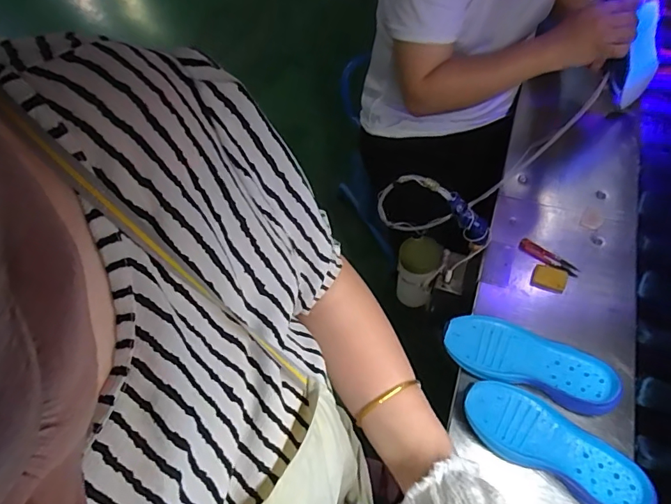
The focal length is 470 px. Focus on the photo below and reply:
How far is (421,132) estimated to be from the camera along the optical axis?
109.6cm

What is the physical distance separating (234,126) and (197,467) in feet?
0.563

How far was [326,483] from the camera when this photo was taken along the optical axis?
278 millimetres

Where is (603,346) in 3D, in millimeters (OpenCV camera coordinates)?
(421, 149, 738)

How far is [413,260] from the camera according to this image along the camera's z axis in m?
0.867

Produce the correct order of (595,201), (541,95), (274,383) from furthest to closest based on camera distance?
(541,95)
(595,201)
(274,383)

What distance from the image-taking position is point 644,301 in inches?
32.60

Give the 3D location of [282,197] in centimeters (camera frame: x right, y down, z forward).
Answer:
(-3.4, -3.5, 30.0)

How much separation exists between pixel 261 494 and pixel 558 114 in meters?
1.000

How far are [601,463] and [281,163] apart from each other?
1.921 ft

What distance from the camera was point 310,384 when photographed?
0.919ft

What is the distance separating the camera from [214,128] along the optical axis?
24.0 cm

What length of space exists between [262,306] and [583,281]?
0.687 meters

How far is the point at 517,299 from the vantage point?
2.531ft

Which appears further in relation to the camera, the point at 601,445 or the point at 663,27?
the point at 663,27

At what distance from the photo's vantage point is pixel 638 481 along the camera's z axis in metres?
0.583

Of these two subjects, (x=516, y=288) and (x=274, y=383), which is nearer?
(x=274, y=383)

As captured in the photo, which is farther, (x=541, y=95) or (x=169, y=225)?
(x=541, y=95)

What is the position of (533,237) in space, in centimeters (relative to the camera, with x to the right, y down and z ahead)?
(35.0, -2.5, 83.1)

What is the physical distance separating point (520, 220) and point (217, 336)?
2.422 feet

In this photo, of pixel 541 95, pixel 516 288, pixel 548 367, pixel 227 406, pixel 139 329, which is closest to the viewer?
pixel 139 329

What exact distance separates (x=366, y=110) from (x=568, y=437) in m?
0.843

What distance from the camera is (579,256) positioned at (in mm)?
811
